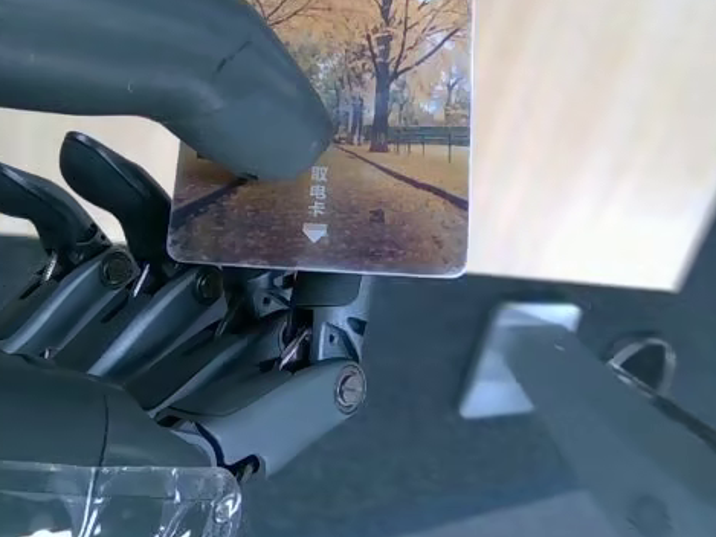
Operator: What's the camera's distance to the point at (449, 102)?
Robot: About 13.1 centimeters.
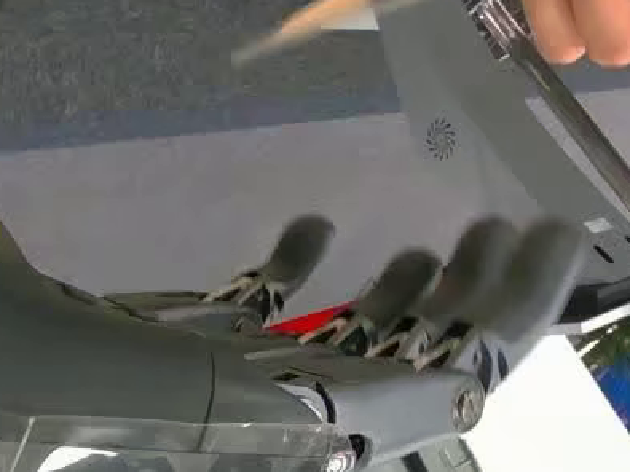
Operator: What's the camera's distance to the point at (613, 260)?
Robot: About 122.3 centimeters.
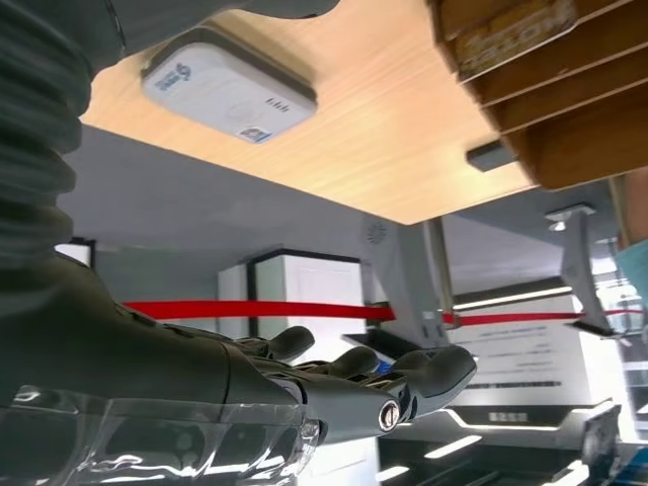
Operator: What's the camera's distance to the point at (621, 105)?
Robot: About 27.4 centimeters.
